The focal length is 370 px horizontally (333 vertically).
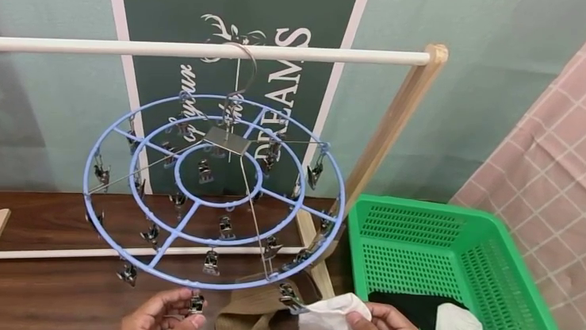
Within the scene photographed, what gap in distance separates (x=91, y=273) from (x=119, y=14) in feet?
1.518

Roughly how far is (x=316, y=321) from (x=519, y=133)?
1.708ft

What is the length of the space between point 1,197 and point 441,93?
84.0cm

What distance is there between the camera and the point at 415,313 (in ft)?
2.045

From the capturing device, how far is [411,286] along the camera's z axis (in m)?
0.684

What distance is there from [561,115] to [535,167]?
98 mm

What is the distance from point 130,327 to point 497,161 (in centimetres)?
70.0

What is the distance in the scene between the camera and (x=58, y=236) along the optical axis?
1.962 feet

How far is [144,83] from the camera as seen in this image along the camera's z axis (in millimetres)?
950

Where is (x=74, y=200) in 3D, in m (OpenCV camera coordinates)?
(-0.437, 0.081, 0.668)

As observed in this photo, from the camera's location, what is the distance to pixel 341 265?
2.286 feet

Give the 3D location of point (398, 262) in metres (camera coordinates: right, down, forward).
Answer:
(0.185, 0.194, 0.709)

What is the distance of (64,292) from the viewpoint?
54.1 cm

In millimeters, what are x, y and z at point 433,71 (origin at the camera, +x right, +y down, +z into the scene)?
(128, -97, 371)

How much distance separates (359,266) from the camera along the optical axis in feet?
1.946

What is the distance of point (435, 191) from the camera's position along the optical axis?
84.9cm

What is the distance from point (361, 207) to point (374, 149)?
0.826ft

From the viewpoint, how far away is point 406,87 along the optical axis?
404mm
